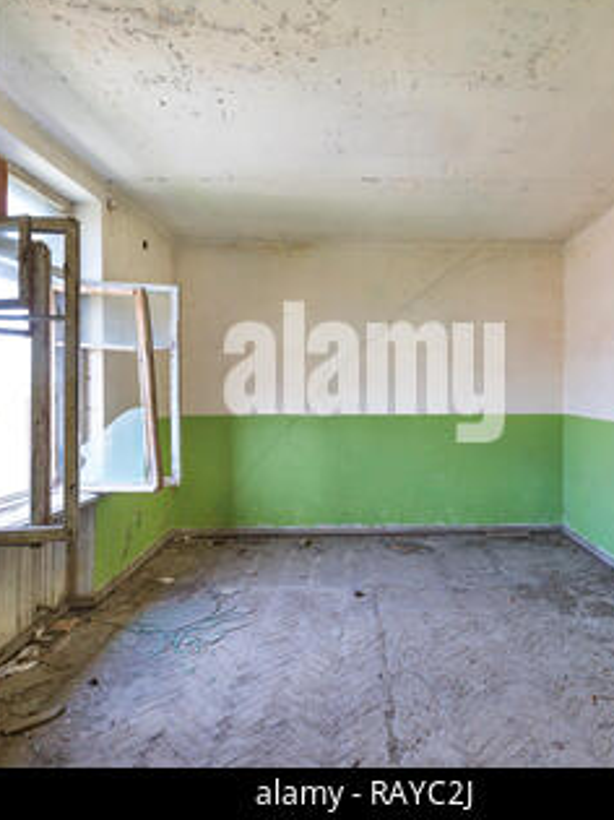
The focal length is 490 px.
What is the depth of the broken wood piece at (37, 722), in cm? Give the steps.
Edges: (0, 734), (66, 707)
Real size ≈ 30.0 cm
Size in pixels = sqrt((66 - 0)^2 + (734 - 707)^2) = 71 px
Distance from the camera = focal length * real size / size in pixels = 490 * 30.0 / 71 = 207.0 cm
